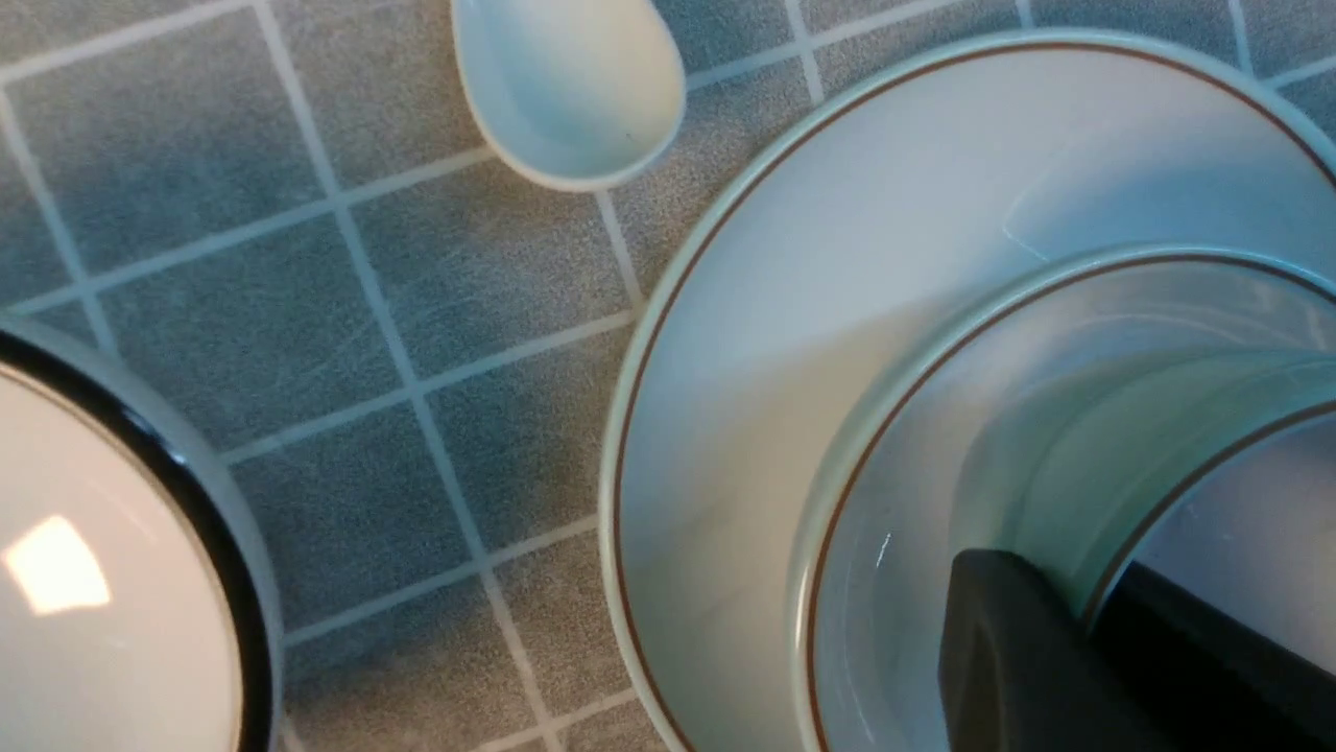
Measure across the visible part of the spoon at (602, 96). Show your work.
Physical size ≈ 3.7 cm
Edge pixels: (466, 96), (686, 96)
Apparent size = 686 - 466 = 220 px
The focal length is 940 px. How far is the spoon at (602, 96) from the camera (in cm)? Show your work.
Distance = focal length × physical size / apparent size = 940 × 3.7 / 220 = 15.8 cm
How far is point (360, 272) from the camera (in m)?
0.175
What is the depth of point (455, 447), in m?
0.185
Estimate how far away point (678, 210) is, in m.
0.185
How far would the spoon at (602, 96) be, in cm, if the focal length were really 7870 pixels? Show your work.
Distance = focal length × physical size / apparent size = 7870 × 3.7 / 220 = 132.4 cm
